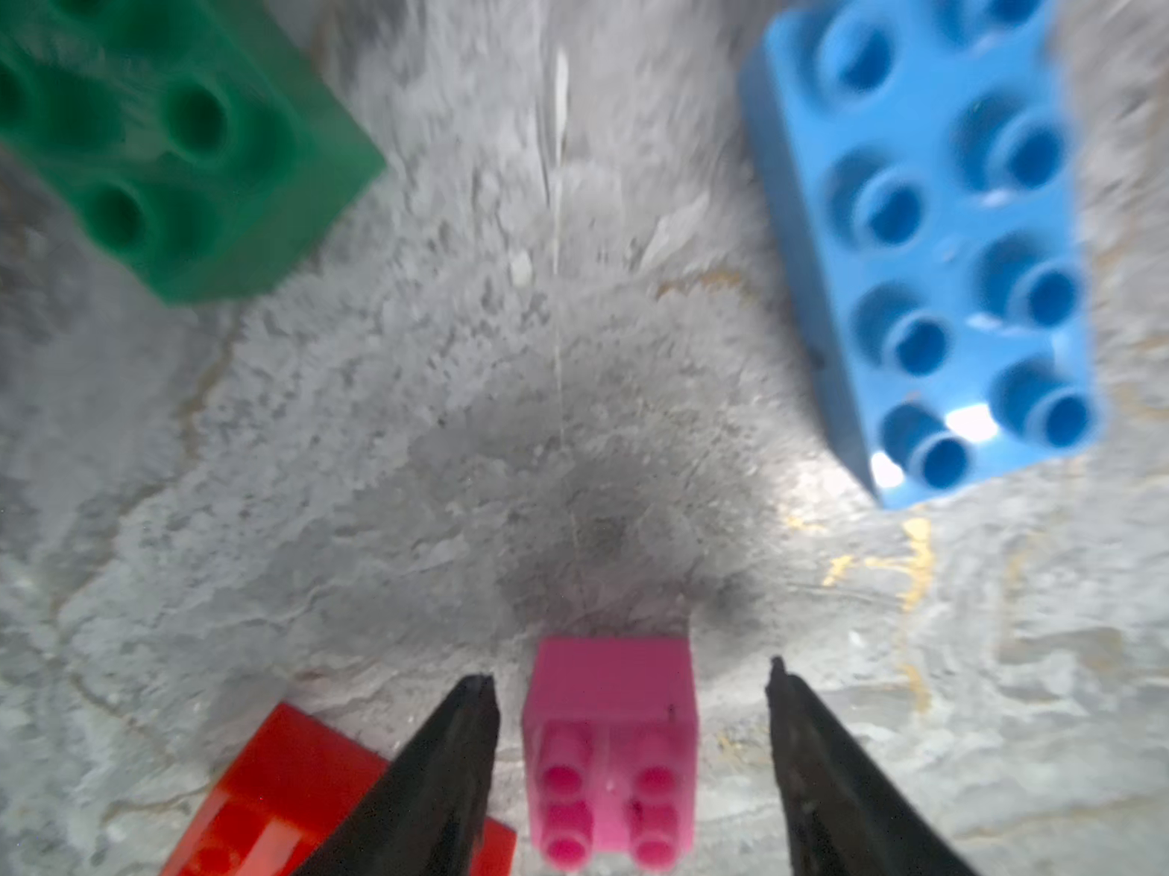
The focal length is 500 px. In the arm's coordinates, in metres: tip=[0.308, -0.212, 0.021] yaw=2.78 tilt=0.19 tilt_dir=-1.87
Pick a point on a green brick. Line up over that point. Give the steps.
Green brick: pixel (162, 132)
Where the gripper would land: (635, 705)
Error right in the picture ≈ -0.054 m
Error up in the picture ≈ 0.090 m
Picture right, in the arm's axes = (cos(yaw), sin(yaw)) = (cos(2.78), sin(2.78)) = (-0.935, 0.354)
Picture up, in the arm's axes = (-sin(yaw), cos(yaw)) = (-0.354, -0.935)
Move = error right × picture right + error up × picture up = -0.054 × (-0.935, 0.354) + 0.090 × (-0.354, -0.935) = (0.019, -0.103) m
New position = tip + move = (0.308, -0.212) + (0.019, -0.103) = (0.327, -0.315) m
Distance to move = √(0.019² + (-0.103)²) = 0.105 m
Lined up before moving (within 0.02 m)? 0.105 ≥ 0.02, so no
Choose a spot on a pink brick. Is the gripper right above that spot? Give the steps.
Pink brick: pixel (611, 743)
Where the gripper would land: (635, 705)
Error right in the picture ≈ -0.004 m
Error up in the picture ≈ 0.001 m
Picture right, in the arm's axes = (cos(yaw), sin(yaw)) = (cos(2.78), sin(2.78)) = (-0.935, 0.354)
Picture up, in the arm's axes = (-sin(yaw), cos(yaw)) = (-0.354, -0.935)
Move = error right × picture right + error up × picture up = -0.004 × (-0.935, 0.354) + 0.001 × (-0.354, -0.935) = (0.003, -0.002) m
New position = tip + move = (0.308, -0.212) + (0.003, -0.002) = (0.311, -0.214) m
Distance to move = √(0.003² + (-0.002)²) = 0.004 m
Lined up (within 0.02 m)? 0.004 < 0.02, so yes
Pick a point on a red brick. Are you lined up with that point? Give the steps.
Red brick: pixel (271, 805)
Where the gripper would land: (635, 705)
Error right in the picture ≈ -0.070 m
Error up in the picture ≈ -0.019 m
Picture right, in the arm's axes = (cos(yaw), sin(yaw)) = (cos(2.78), sin(2.78)) = (-0.935, 0.354)
Picture up, in the arm's axes = (-sin(yaw), cos(yaw)) = (-0.354, -0.935)
Move = error right × picture right + error up × picture up = -0.070 × (-0.935, 0.354) + (-0.019) × (-0.354, -0.935) = (0.072, -0.007) m
New position = tip + move = (0.308, -0.212) + (0.072, -0.007) = (0.380, -0.219) m
Distance to move = √(0.072² + (-0.007)²) = 0.072 m
Lined up (within 0.02 m)? 0.072 ≥ 0.02, so no
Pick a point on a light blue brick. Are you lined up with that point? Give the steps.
Light blue brick: pixel (929, 248)
Where the gripper would land: (635, 705)
Error right in the picture ≈ 0.038 m
Error up in the picture ≈ 0.077 m
Picture right, in the arm's axes = (cos(yaw), sin(yaw)) = (cos(2.78), sin(2.78)) = (-0.935, 0.354)
Picture up, in the arm's axes = (-sin(yaw), cos(yaw)) = (-0.354, -0.935)
Move = error right × picture right + error up × picture up = 0.038 × (-0.935, 0.354) + 0.077 × (-0.354, -0.935) = (-0.063, -0.059) m
New position = tip + move = (0.308, -0.212) + (-0.063, -0.059) = (0.245, -0.271) m
Distance to move = √((-0.063)² + (-0.059)²) = 0.086 m
Lined up (within 0.02 m)? 0.086 ≥ 0.02, so no
